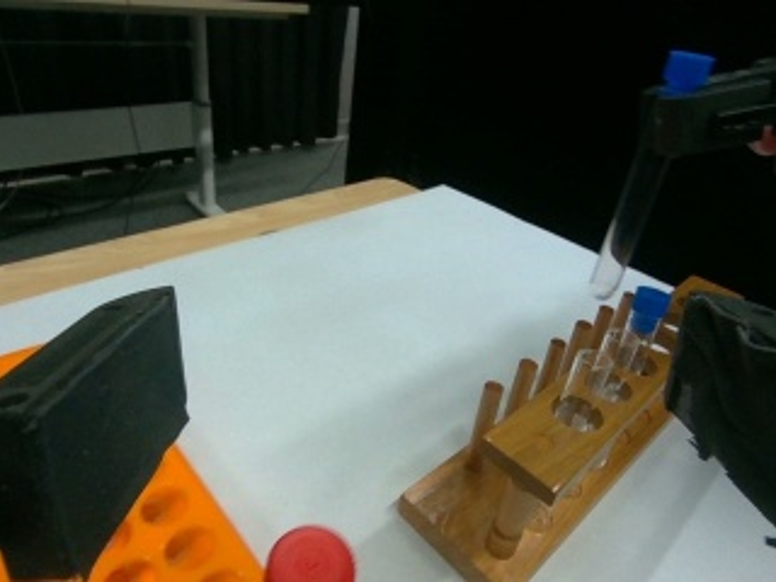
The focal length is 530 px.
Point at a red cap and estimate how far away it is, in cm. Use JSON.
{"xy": [309, 554], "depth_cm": 12.1}
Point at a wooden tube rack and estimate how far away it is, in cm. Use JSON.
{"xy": [505, 525], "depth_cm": 23.4}
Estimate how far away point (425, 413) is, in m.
0.337
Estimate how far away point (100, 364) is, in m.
0.066
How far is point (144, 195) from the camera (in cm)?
197.7
